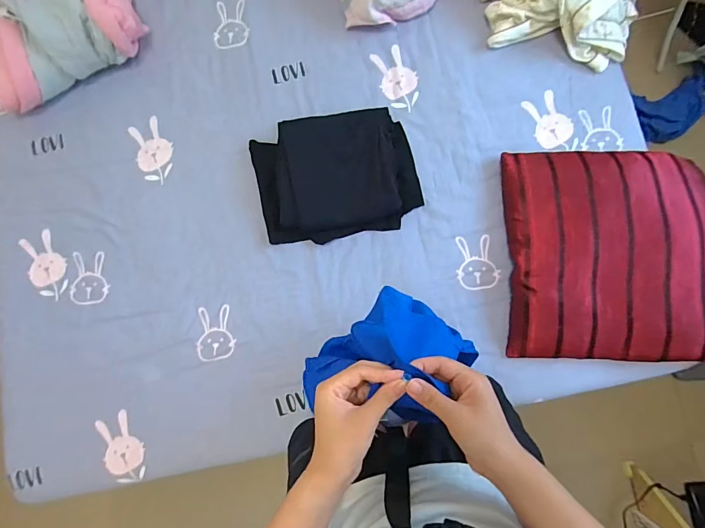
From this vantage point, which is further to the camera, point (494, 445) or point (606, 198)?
point (606, 198)

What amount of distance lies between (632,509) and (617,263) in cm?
86.8

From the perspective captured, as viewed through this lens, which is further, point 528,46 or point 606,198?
point 528,46

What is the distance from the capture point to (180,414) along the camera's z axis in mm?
862

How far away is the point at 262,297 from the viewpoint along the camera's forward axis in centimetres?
88.9

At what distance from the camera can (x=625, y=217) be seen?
80.3cm

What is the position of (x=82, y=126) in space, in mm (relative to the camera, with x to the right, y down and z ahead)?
(-647, -330, 960)

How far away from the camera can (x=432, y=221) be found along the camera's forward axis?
2.949 feet

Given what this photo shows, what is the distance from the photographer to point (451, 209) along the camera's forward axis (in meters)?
0.90

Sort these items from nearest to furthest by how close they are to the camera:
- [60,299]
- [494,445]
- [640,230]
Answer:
[494,445] → [640,230] → [60,299]

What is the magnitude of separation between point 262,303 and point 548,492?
0.67 meters

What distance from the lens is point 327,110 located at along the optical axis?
3.095 ft

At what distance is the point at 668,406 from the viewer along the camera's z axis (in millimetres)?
1309

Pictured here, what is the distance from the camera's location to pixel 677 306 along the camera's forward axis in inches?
30.30

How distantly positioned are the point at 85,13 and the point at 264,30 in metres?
0.38

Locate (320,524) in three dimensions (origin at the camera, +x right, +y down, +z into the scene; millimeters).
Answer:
(-28, 226, 351)

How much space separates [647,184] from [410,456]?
72.8cm

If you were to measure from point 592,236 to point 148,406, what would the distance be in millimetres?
991

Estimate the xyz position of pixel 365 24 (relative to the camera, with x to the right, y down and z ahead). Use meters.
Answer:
(0.030, -0.542, 0.914)

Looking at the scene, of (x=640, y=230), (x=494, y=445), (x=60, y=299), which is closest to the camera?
(x=494, y=445)

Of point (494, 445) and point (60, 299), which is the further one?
point (60, 299)

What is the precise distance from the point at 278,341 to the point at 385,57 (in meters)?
0.69

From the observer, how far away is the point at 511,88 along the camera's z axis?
0.91 meters
